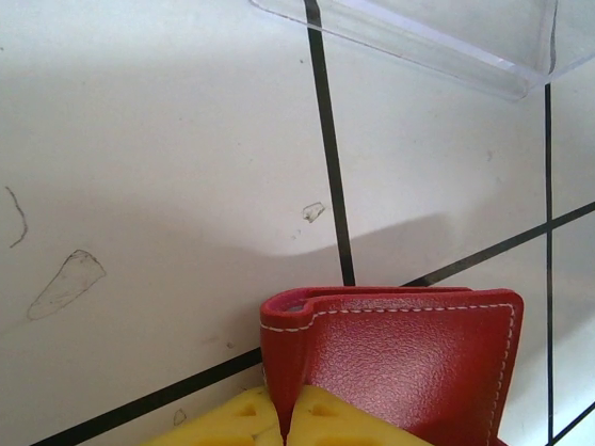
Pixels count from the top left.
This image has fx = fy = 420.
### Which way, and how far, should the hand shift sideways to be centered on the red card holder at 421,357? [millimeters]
35 mm right, more or less.

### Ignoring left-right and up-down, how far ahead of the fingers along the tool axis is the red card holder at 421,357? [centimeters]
1.4 cm forward.

